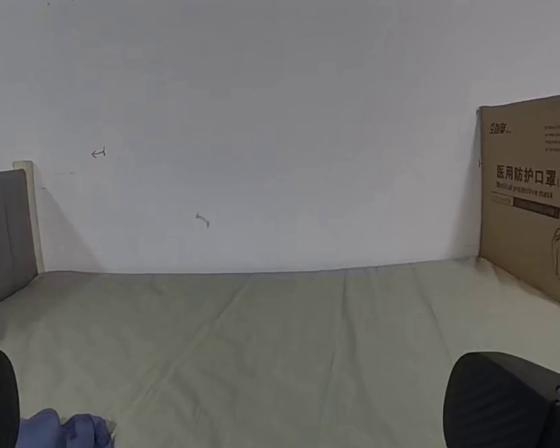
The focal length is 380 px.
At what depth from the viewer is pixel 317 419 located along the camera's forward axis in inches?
20.19

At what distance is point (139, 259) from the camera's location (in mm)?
1198

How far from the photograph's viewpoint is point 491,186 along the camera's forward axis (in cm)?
113.6

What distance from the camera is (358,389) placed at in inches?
22.85

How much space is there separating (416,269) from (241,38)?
887 mm

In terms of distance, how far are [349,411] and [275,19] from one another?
1.047 meters

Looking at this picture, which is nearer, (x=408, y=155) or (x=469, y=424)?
(x=469, y=424)

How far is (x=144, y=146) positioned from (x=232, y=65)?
0.374 m

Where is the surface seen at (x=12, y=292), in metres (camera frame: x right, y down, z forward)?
(-0.786, 0.233, 0.958)

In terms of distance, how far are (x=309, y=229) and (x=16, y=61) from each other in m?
1.169

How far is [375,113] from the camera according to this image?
1126 millimetres

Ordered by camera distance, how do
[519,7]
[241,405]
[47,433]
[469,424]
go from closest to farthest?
[469,424], [47,433], [241,405], [519,7]

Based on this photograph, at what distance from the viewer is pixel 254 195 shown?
1.168m

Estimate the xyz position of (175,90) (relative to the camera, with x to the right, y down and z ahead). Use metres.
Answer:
(-0.317, -0.406, 1.095)

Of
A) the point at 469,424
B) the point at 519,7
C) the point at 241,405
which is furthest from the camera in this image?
the point at 519,7

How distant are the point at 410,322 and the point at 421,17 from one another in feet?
2.997

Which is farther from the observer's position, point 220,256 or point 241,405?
point 220,256

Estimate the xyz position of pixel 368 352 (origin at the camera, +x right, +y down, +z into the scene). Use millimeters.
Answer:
(168, 242, 692)

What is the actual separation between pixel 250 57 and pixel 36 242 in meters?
0.942

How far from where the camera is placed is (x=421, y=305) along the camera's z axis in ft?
2.887

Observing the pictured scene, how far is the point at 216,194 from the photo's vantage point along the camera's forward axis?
1164 mm

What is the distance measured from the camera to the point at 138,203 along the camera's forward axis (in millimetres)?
1162

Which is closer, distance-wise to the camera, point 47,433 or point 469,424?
point 469,424
